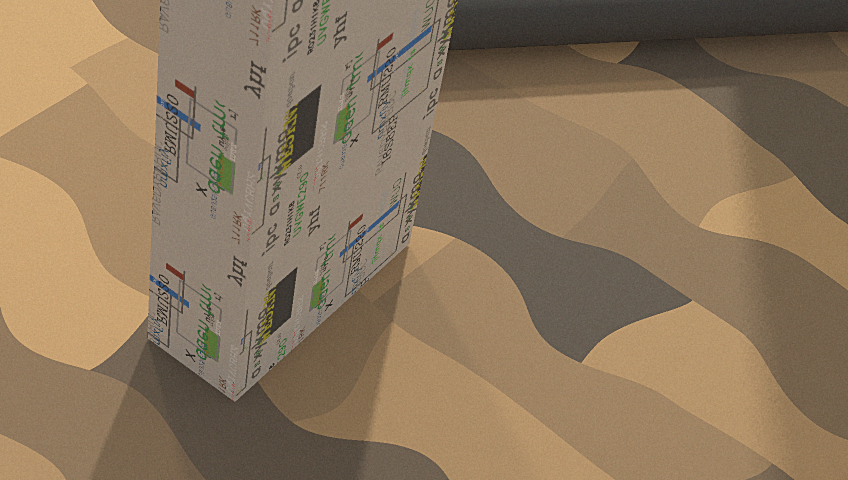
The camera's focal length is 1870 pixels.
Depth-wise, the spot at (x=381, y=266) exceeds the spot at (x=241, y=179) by 11cm.
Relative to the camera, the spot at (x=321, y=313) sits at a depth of 58cm.
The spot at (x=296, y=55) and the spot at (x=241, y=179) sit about 4cm from each other.
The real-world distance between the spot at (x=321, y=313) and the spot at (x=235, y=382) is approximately 4cm.
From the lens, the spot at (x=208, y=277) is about 53cm away.
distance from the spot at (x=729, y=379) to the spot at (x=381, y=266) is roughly 12cm
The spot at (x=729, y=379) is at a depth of 60cm.
